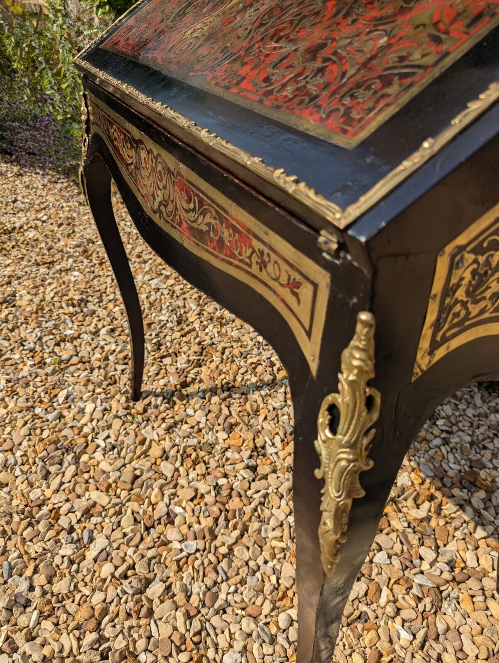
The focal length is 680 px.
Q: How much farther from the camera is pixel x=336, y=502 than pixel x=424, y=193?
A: 143 mm.
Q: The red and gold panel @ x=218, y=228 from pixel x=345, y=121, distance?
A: 308 mm.
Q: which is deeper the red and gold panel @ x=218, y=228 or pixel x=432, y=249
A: The red and gold panel @ x=218, y=228.
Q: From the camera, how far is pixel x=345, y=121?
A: 786 mm.
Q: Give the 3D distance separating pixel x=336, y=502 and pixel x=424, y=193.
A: 375 mm.
